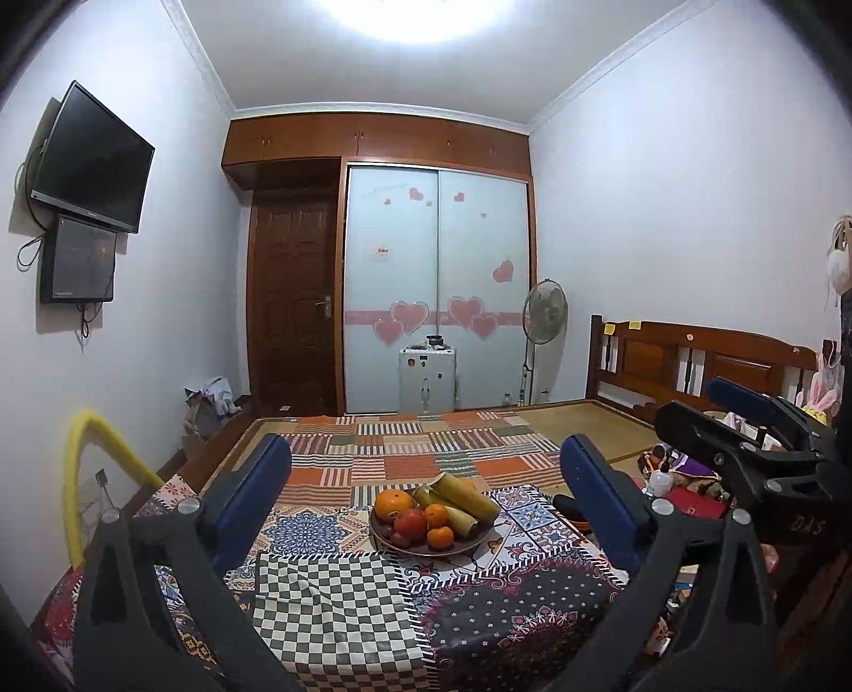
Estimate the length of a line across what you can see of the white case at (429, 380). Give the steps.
Actual size: about 35.3 cm
Edge pixels: (399, 380), (455, 381)
Apparent size = sqrt((455 - 399)^2 + (381 - 380)^2) = 56 px
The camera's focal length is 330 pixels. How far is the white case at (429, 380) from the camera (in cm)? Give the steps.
Distance = focal length * actual size / apparent size = 330 * 35.3 / 56 = 208.0 cm
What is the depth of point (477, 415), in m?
1.625
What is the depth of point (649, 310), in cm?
138.0
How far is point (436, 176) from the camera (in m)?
2.334
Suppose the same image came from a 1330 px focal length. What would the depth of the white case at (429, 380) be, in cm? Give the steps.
Distance = focal length * actual size / apparent size = 1330 * 35.3 / 56 = 838.4 cm
